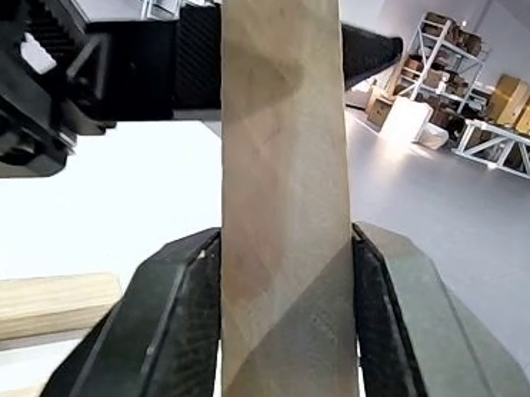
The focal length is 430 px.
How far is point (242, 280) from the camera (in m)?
0.093
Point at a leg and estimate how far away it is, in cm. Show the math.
Position in the image: (287, 207)
Endpoints: (221, 243), (350, 238)
Span in pixels = sqrt((350 - 221)^2 + (243 - 238)^2) = 129 px
Physical span ≈ 2.8 cm
Depth = focal length * physical span / span in pixels = 430 * 2.8 / 129 = 9.3 cm
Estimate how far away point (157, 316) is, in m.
0.066
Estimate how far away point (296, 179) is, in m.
0.099
